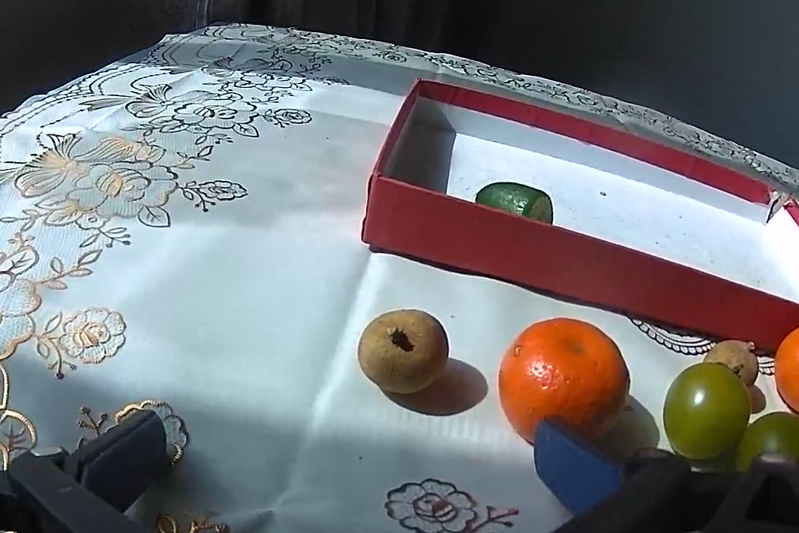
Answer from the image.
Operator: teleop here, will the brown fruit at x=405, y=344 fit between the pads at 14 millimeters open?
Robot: No.
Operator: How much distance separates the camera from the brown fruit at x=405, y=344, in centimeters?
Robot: In camera coordinates, the brown fruit at x=405, y=344 has a depth of 17.2 centimeters.
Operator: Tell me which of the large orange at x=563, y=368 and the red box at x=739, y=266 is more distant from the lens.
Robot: Between the large orange at x=563, y=368 and the red box at x=739, y=266, the greater distance from the camera belongs to the red box.
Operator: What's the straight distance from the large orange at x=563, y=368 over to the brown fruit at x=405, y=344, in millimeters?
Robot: A string stretched from the large orange at x=563, y=368 to the brown fruit at x=405, y=344 would measure 50 millimeters.
